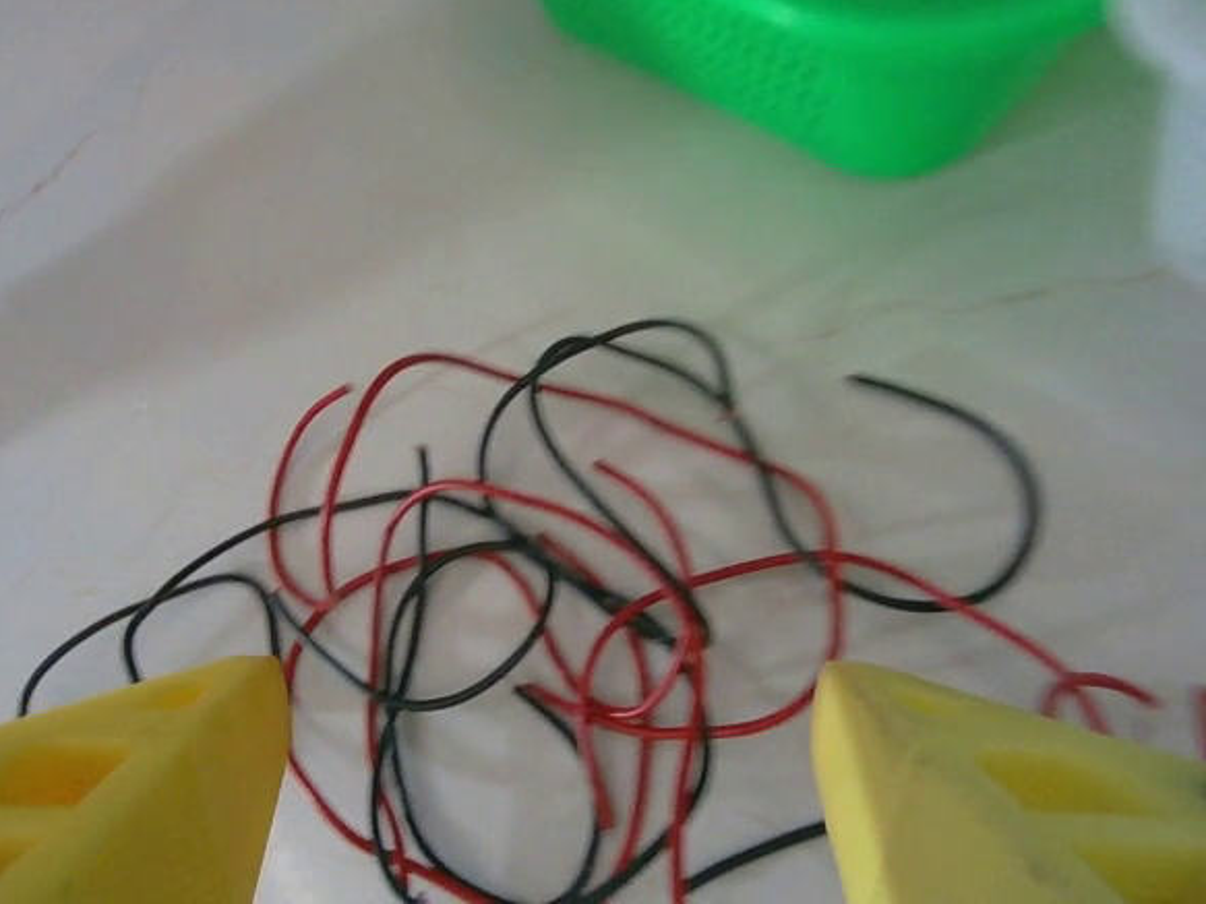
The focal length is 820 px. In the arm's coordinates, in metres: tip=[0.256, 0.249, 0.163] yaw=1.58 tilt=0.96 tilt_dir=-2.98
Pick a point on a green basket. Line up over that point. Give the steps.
Green basket: at (878, 36)
Where the gripper would land: (663, 773)
Error right in the image: about 0.069 m
Error up in the image: about 0.159 m
Image right, in the arm's axes = (cos(yaw), sin(yaw)) = (cos(1.58), sin(1.58)) = (-0.009, 1.000)
Image up, in the arm's axes = (-sin(yaw), cos(yaw)) = (-1.000, -0.009)
Move = error right * image right + error up * image up = 0.069 * (-0.009, 1.000) + 0.159 * (-1.000, -0.009) = (-0.160, 0.068) m
New position = tip + move = (0.256, 0.249) + (-0.160, 0.068) = (0.096, 0.317) m
Distance to move = sqrt((-0.160)^2 + 0.068^2) = 0.174 m
Lined up to begin with (within 0.02 m)? 0.174 >= 0.02, so no
